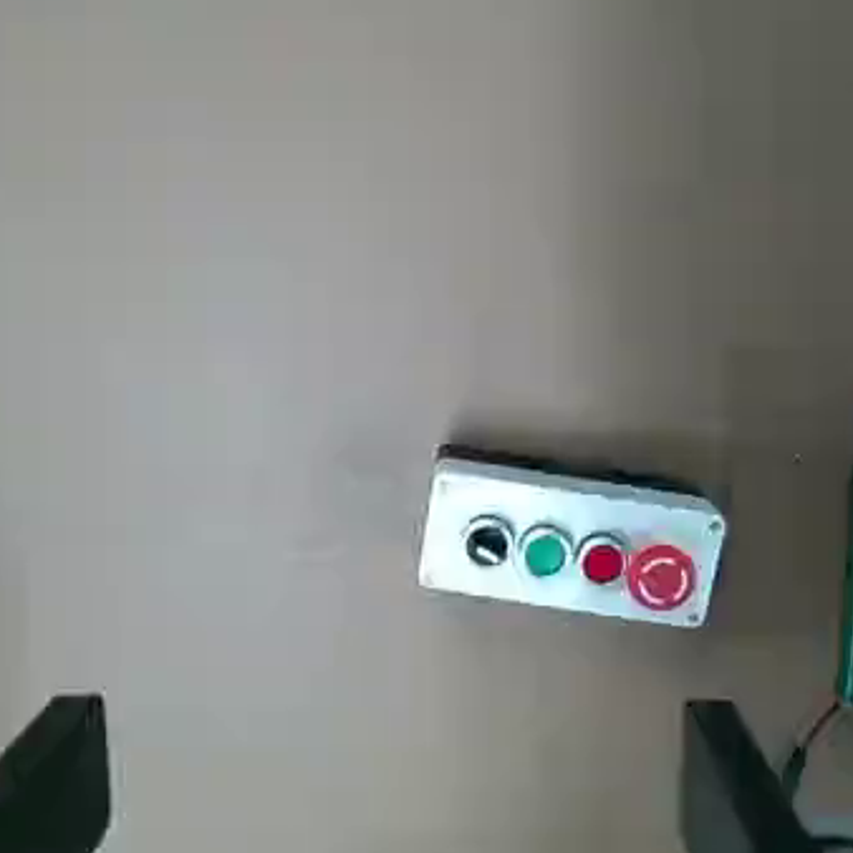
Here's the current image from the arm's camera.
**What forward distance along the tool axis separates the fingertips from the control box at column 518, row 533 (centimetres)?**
about 40.2 cm

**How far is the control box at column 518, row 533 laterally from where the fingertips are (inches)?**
right by 1.5 in

